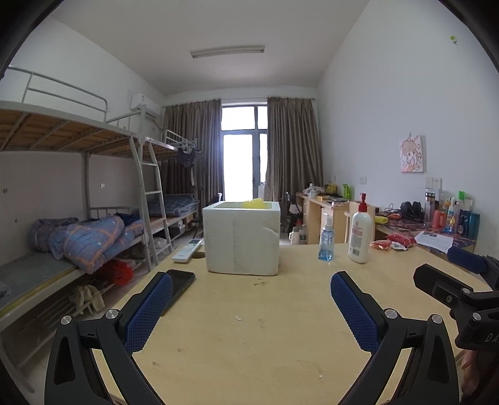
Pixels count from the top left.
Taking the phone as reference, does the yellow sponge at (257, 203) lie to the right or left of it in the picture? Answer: right
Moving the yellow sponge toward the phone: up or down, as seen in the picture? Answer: down
